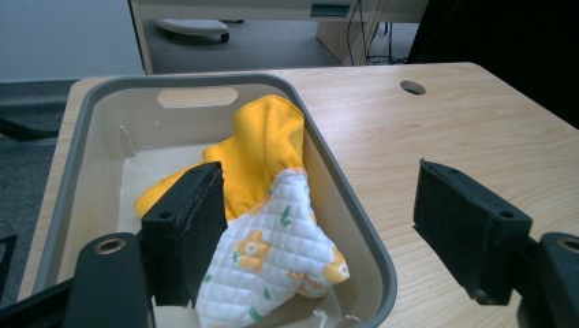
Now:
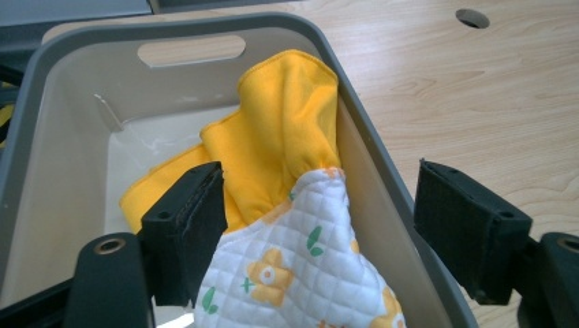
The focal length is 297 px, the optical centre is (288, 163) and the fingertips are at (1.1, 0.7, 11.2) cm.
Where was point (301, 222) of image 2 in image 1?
[276, 207]
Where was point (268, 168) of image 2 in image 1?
[253, 176]
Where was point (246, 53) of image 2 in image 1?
[238, 101]
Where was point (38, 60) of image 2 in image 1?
[91, 96]
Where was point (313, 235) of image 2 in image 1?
[285, 212]
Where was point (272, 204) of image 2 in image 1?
[255, 201]
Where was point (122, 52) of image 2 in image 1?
[146, 96]
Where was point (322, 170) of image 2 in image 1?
[291, 168]
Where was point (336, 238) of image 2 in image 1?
[300, 211]
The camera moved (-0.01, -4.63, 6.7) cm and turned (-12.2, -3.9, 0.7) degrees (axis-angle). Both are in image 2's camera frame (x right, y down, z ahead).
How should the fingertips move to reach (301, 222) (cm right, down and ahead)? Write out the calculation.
In image 1: (276, 207)
Lens distortion: small
With the camera's turn undone = (276, 207) rotated by (12.2, 3.9, -0.7) degrees = (296, 143)
Disparity in y = 143 - 222 = -79 px
Pixels from centre = 143 - 163 = -20 px
Depth = (focal length × move down - pixels from centre × move ahead) / disparity = (297 × (-4.63) - (-20) × 6.7) / (-79) = (-1375.11 - (-134)) / (-79) = -1241.11 / (-79) = 15.7 cm
Right of the camera = (x - centre x) × depth / focal length = (301 - 288) × 15.7 / 297 = 0.7 cm
Down from the camera = (y - centre y) × depth / focal length = (222 - 163) × 15.7 / 297 = 3.1 cm
Offset = (right, down, depth) - fingertips = (0.7, 3.1, 15.7) - (1.1, 0.7, 11.2) = (-0.4, 2.4, 4.5) cm
If I closed now, would that point be between the fingertips? no
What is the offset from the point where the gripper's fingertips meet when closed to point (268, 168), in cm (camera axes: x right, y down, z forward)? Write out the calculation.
In image 1: (253, 176)
Lens distortion: small
With the camera's turn undone = (253, 176) rotated by (12.2, 3.9, -0.7) degrees = (273, 113)
Disparity in y = 113 - 168 = -55 px
Pixels from centre = 113 - 163 = -50 px
Depth = (focal length × move down - pixels from centre × move ahead) / disparity = (297 × (-4.63) - (-50) × 6.7) / (-55) = (-1375.11 - (-335)) / (-55) = -1040.11 / (-55) = 18.9 cm
Right of the camera = (x - centre x) × depth / focal length = (268 - 288) × 18.9 / 297 = -1.3 cm
Down from the camera = (y - centre y) × depth / focal length = (168 - 163) × 18.9 / 297 = 0.3 cm
Offset = (right, down, depth) - fingertips = (-1.3, 0.3, 18.9) - (1.1, 0.7, 11.2) = (-2.4, -0.4, 7.7) cm
If I closed now, would that point be between the fingertips? no
